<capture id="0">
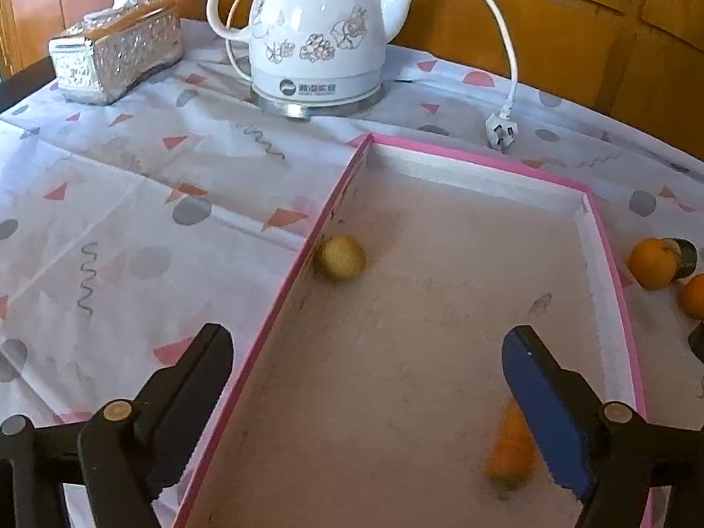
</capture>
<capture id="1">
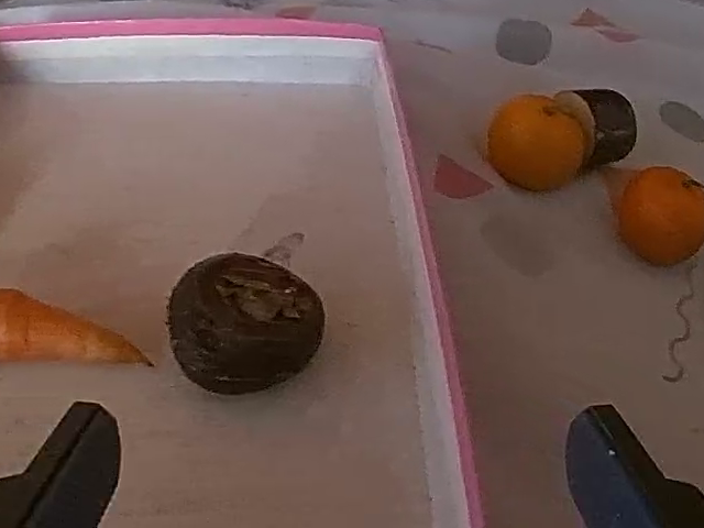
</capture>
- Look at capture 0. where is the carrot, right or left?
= right
